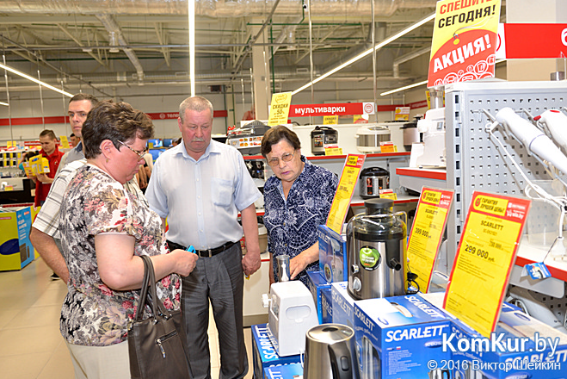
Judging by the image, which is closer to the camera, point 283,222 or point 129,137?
point 129,137

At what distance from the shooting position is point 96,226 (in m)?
1.53

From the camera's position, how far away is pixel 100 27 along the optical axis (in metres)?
13.8

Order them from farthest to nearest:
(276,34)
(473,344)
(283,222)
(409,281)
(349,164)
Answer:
(276,34), (283,222), (349,164), (409,281), (473,344)

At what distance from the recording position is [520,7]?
4607mm

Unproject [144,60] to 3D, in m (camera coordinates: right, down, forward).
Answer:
(-6.43, -5.97, 19.94)

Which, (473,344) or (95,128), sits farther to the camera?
(95,128)

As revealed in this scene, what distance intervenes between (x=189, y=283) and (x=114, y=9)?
25.6 feet

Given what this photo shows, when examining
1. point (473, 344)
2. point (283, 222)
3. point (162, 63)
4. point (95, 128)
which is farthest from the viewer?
point (162, 63)

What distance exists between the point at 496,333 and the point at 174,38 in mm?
17894

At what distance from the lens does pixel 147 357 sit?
155 cm

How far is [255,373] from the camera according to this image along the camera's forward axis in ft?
6.28

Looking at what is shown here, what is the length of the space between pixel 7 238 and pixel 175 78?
12.8 metres

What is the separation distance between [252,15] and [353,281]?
31.0 ft

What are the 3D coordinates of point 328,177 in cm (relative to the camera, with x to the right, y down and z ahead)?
(27, -7, 257)

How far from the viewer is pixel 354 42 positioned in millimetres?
13391

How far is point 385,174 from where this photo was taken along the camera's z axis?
4.70 m

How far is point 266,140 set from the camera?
262cm

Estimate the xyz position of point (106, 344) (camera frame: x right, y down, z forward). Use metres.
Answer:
(-0.69, 0.60, 1.66)

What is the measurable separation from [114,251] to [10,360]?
10.6 feet

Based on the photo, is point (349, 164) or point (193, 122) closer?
point (349, 164)

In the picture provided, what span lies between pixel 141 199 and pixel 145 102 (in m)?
21.1

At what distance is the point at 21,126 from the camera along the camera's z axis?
2088 cm
